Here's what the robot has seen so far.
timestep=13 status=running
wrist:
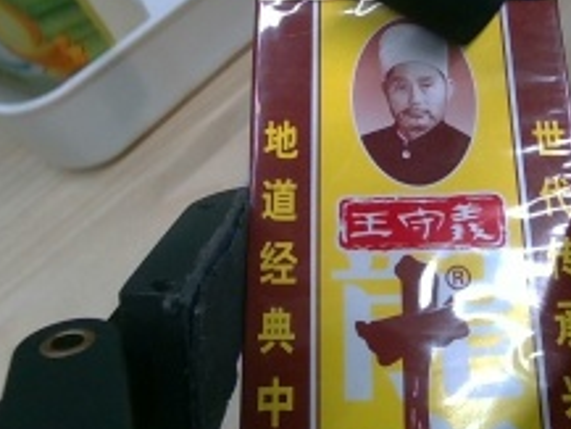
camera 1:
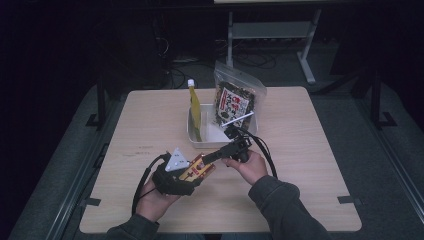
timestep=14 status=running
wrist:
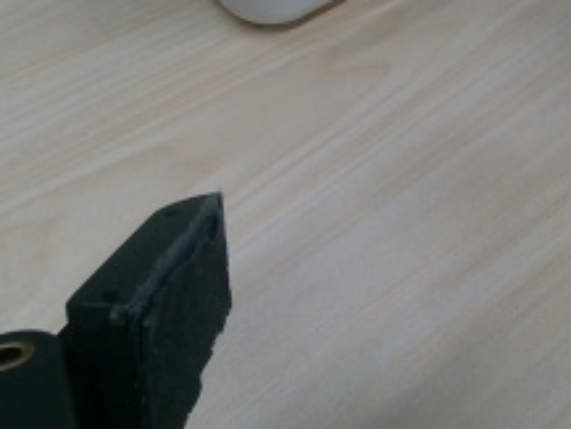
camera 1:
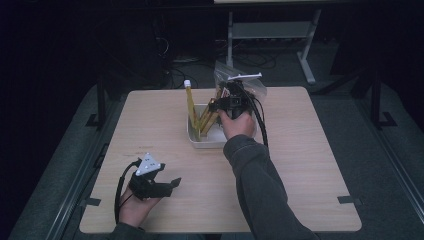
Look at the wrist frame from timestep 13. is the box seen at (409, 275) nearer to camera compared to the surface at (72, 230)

Yep.

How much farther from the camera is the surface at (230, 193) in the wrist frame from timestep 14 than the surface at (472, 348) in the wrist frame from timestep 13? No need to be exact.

12 centimeters.

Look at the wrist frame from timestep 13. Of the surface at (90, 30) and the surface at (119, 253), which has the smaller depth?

The surface at (90, 30).

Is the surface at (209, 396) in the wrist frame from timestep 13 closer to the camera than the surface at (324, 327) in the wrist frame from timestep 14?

Yep.

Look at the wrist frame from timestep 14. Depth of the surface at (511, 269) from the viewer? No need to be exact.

Approximately 17 centimeters.

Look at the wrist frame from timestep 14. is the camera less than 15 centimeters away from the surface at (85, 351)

Yep.

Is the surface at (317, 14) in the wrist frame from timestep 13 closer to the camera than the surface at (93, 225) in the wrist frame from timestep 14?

Yep.

